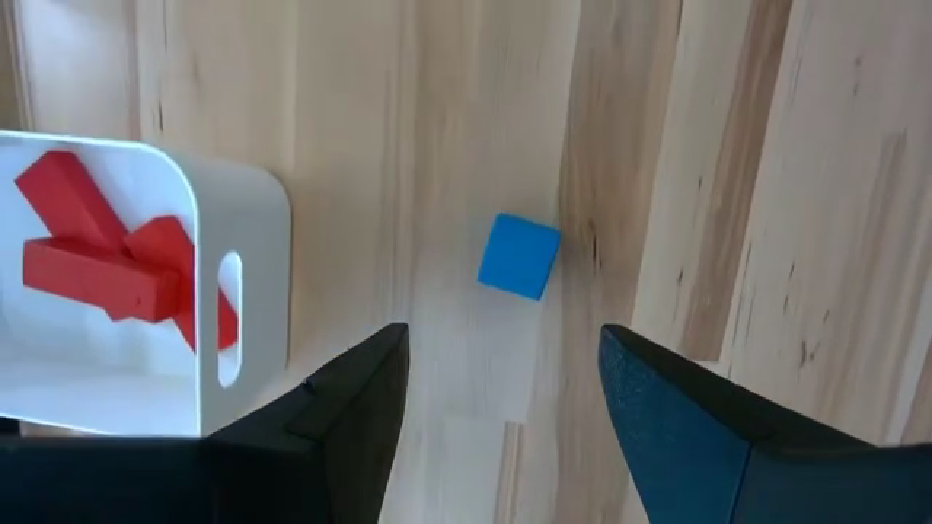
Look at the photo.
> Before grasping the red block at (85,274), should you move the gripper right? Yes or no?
no
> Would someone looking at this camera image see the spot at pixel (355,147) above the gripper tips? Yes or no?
Yes.
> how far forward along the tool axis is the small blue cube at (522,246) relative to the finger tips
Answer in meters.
0.099 m from the fingertips.
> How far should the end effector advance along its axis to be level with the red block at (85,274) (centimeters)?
The red block at (85,274): 12.1 cm.
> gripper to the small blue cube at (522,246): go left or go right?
Pretty sure it's right.
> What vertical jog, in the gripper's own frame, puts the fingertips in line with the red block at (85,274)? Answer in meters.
It's 0.028 m down in the gripper's frame.
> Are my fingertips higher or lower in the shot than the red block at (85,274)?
The fingertips are lower in the shot.
